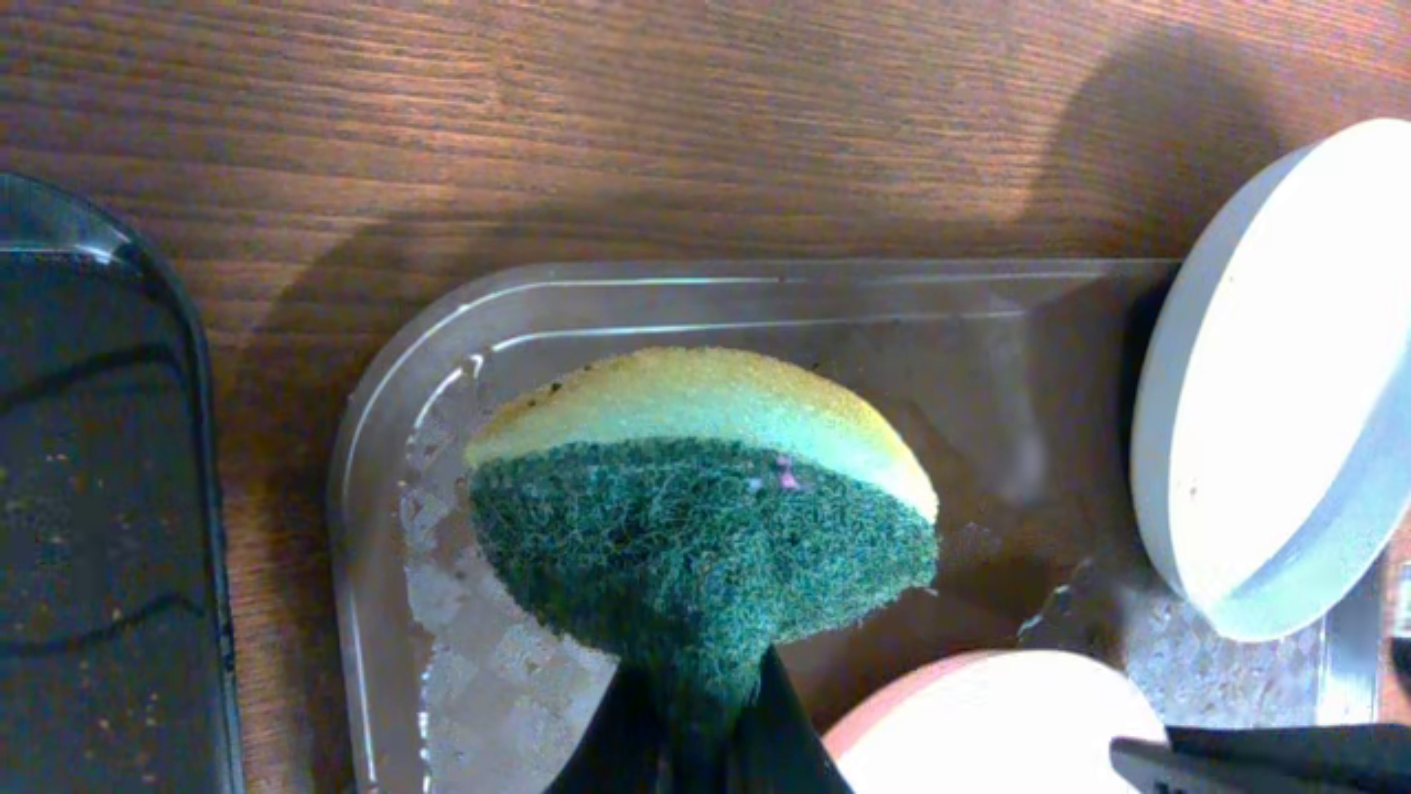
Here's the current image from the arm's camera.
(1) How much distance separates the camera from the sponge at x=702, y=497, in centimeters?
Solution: 7.8cm
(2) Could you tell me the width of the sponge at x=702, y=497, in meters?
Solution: 0.048m
